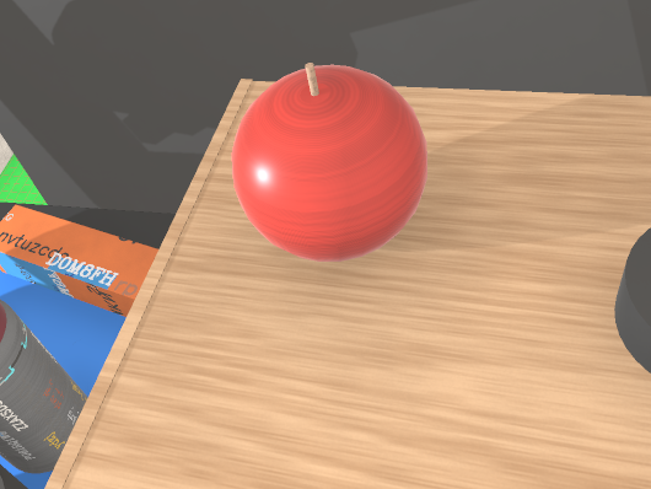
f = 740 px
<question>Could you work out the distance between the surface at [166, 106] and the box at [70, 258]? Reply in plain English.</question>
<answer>approx 16.9 in</answer>
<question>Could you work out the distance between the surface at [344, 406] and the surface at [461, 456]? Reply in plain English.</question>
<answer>approx 1.5 in</answer>
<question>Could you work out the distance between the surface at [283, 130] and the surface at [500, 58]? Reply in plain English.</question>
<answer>approx 25.3 in</answer>
